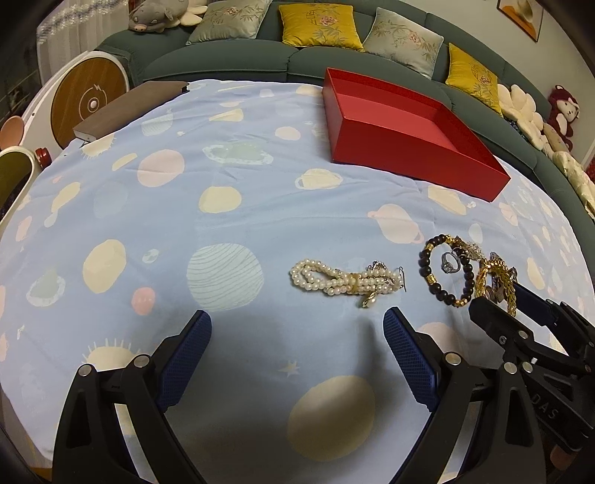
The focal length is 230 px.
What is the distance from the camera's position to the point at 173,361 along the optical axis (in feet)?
0.236

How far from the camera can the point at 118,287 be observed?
121 millimetres

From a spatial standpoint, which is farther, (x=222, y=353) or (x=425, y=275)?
(x=425, y=275)

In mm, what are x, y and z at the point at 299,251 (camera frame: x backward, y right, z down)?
(-155, 0, 1)

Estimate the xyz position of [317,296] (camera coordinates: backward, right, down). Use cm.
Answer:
(-13.9, 1.1, 2.8)

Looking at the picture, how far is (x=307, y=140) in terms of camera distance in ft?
0.772

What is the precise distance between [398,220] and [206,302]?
16.1 centimetres

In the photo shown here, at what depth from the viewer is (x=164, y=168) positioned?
0.616 ft

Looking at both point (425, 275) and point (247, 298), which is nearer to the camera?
point (247, 298)

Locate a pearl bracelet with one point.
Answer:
(334, 279)

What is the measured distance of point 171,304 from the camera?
123mm

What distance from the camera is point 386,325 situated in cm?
11.1

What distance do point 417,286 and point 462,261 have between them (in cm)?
6.6

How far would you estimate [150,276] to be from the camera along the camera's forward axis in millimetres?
130

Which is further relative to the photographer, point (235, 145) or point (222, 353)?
point (235, 145)

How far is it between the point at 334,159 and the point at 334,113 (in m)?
0.055

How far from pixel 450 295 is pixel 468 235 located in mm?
87

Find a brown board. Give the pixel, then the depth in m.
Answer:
[130, 107], 0.251 m

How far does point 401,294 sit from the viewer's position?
0.146 m
